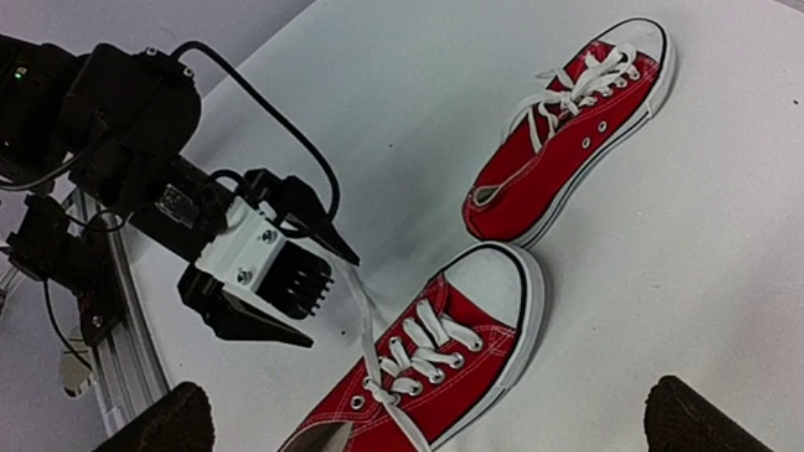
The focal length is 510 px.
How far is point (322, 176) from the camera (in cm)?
50.3
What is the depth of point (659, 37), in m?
0.394
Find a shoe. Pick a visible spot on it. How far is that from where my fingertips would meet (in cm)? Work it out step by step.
Where the fingertips would meet: pixel (440, 411), depth ≈ 9.4 cm
Shoe: pixel (597, 99), depth ≈ 37.0 cm
Forward = object depth - fingertip depth = 37.0 - 9.4 = 27.6 cm
Right of the fingertips ≈ 12.6 cm
Down from the fingertips ≈ -9.6 cm
Total distance = sqrt(forward^2 + right^2 + down^2) = sqrt(27.6^2 + 12.6^2 + (-9.6)^2) = 31.8 cm
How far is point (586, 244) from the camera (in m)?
0.362
